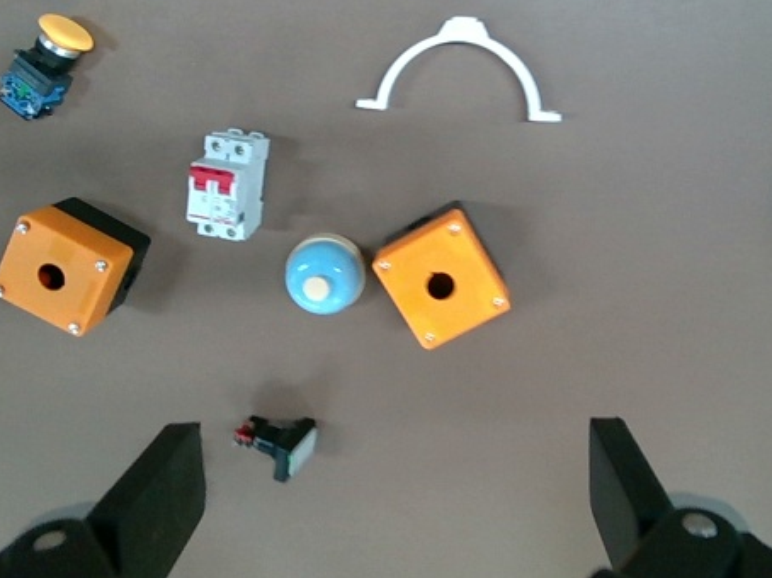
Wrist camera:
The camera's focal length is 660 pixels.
- Depth of the orange-capped switch at pixel (x=437, y=271) from the viewer?
- 47.5 cm
- Not the length, the width: how wide is the orange-capped switch at pixel (x=437, y=271)?
- 7.7 cm
- Tell me how far into the scene the white curved clip at pixel (x=459, y=29) sits, measured from the camera.
- 48.6 cm
